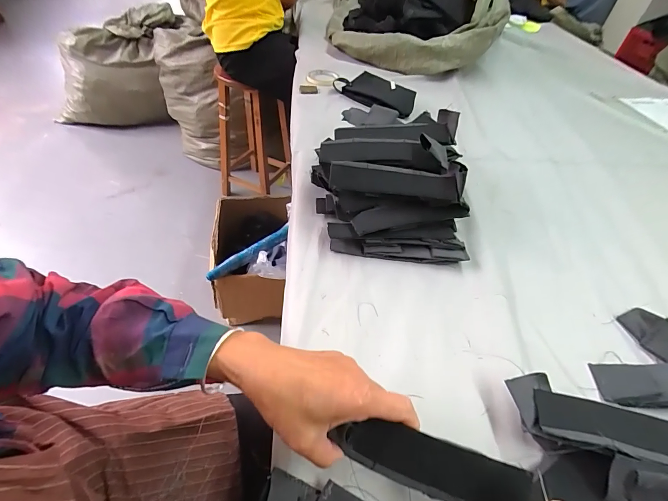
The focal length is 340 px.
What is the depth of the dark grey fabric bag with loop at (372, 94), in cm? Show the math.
Edges: (335, 79), (412, 111)
Physical span ≈ 21.2 cm
Span in the image = √((412 - 335)² + (111 - 79)²) = 83 px
Depth = focal length × physical span / span in the image = 340 × 21.2 / 83 = 86.8 cm
